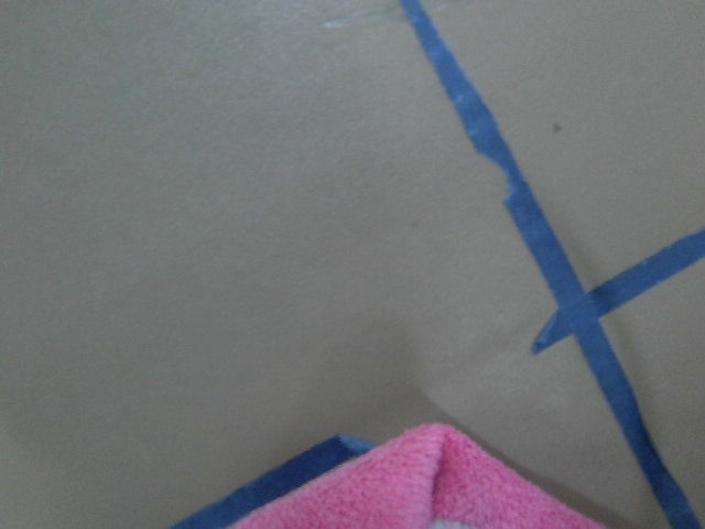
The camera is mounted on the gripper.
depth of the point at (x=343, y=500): 148 mm.
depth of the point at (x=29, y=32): 155 mm.
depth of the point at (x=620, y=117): 169 mm.
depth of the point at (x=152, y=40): 158 mm.
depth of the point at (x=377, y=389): 171 mm.
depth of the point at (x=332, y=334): 169 mm.
